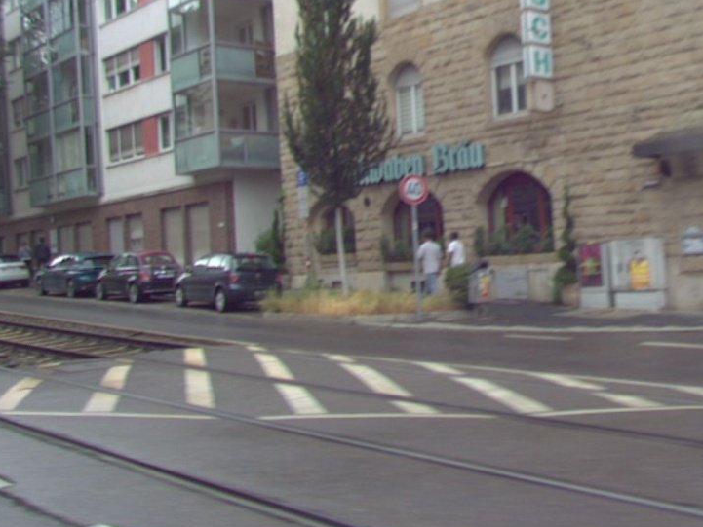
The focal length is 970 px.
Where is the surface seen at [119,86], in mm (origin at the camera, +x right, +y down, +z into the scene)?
(-9303, -7058, 41430)

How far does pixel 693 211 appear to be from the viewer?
61.8 feet

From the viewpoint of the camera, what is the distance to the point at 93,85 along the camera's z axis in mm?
42549

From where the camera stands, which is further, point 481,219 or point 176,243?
point 176,243

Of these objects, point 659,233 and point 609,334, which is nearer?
point 609,334

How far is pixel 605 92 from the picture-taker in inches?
811

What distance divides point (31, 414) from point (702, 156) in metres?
13.4

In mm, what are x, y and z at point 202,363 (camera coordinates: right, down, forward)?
(-2067, 1378, 14332)

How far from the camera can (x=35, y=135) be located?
45690mm

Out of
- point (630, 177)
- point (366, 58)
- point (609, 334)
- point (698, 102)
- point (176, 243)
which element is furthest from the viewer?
point (176, 243)

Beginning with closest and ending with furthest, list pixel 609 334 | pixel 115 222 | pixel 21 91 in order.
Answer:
pixel 609 334
pixel 115 222
pixel 21 91

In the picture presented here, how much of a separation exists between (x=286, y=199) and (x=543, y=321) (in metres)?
13.4

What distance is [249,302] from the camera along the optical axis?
2501 centimetres

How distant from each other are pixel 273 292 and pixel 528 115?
26.3ft

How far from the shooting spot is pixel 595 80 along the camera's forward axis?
822 inches

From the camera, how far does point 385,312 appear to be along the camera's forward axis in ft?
67.8

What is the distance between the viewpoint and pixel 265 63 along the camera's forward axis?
114 ft

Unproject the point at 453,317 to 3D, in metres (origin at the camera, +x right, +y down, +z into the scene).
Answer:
(2.14, 1.07, 20.07)

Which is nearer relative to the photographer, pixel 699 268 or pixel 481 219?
pixel 699 268

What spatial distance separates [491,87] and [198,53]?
15.6 m

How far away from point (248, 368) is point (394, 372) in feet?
6.99

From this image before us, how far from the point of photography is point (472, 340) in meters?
17.2

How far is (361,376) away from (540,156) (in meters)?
12.0
